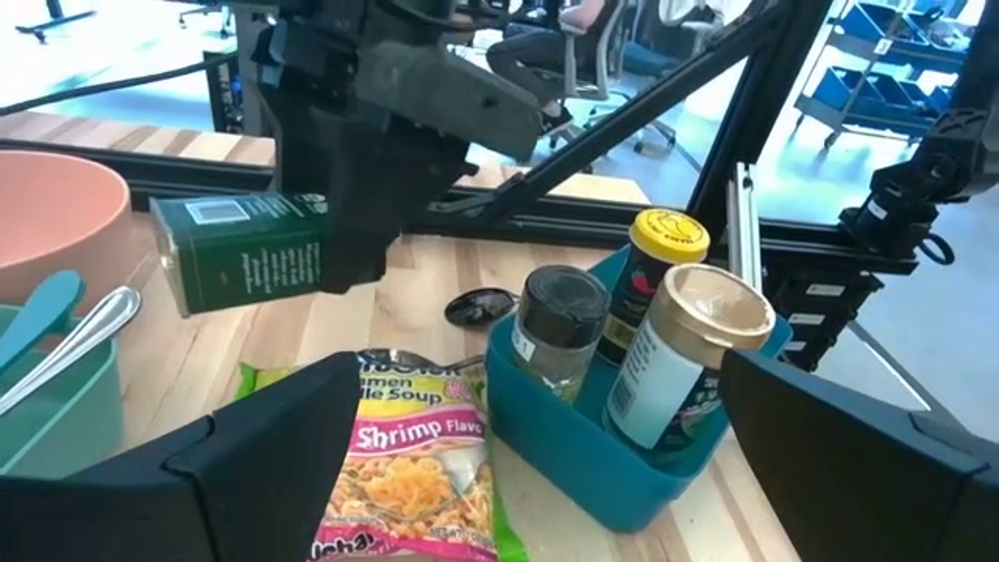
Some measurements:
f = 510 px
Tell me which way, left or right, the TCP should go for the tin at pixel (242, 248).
Left
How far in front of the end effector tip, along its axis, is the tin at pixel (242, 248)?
8.3cm
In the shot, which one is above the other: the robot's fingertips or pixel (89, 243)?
Pixel (89, 243)
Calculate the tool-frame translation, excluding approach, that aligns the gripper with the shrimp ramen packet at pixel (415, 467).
5.1cm left, 10.6cm down
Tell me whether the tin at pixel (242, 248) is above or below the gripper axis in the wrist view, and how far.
0.4cm up
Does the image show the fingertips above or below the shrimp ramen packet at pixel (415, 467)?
Above
